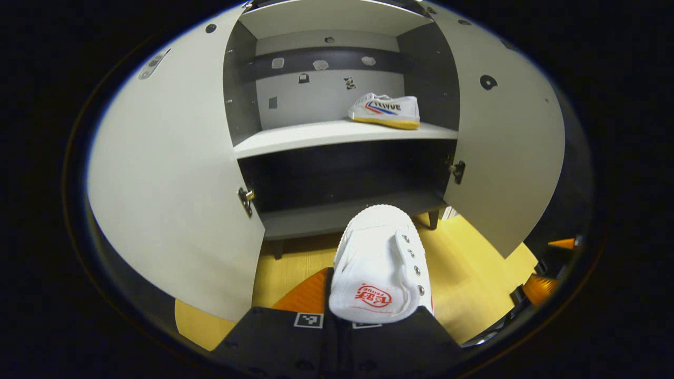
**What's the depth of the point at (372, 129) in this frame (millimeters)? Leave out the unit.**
293

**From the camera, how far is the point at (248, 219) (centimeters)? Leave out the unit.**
26.5

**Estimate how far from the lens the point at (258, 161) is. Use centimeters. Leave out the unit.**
38.4

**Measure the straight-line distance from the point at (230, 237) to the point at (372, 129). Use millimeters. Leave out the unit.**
315

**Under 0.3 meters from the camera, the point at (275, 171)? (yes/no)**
No.

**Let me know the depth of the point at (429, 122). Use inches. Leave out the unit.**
15.1

